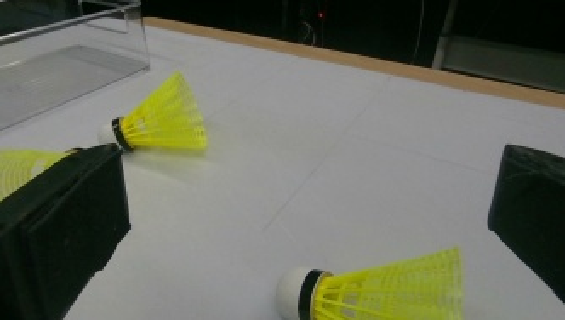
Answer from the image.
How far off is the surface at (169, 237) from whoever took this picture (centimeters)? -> Maybe 22.2 centimetres.
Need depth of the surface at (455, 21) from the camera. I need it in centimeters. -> Depth: 144.5 centimetres.
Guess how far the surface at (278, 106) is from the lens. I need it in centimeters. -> Somewhere near 36.0 centimetres.
